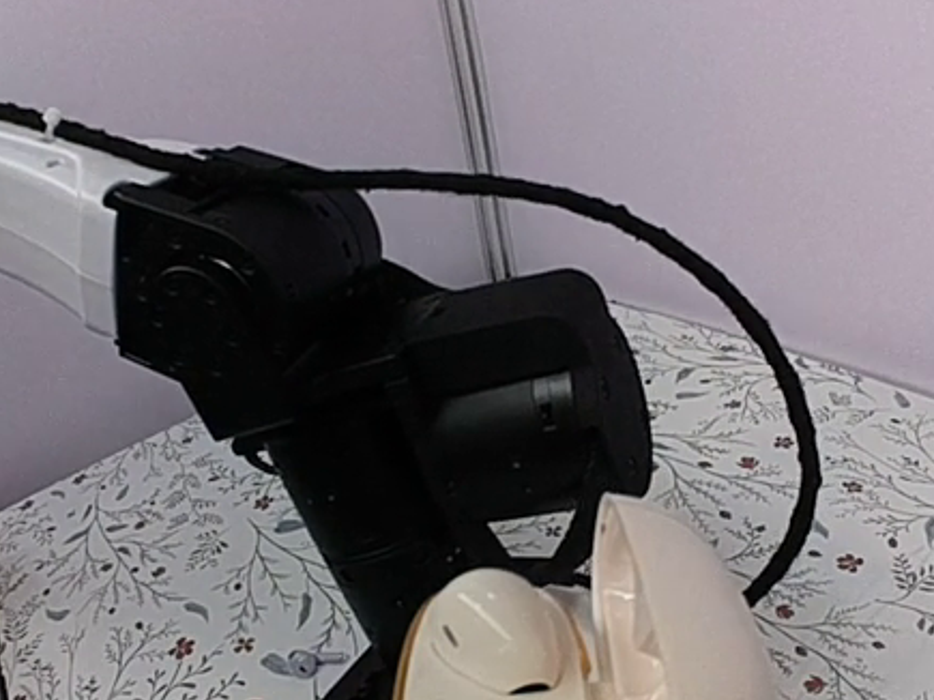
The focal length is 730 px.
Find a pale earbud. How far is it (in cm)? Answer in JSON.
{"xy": [494, 621], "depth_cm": 8.3}
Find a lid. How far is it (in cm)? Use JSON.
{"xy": [686, 675], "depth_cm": 6.5}
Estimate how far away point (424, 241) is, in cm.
94.2
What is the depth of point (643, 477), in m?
0.218
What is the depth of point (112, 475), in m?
0.666
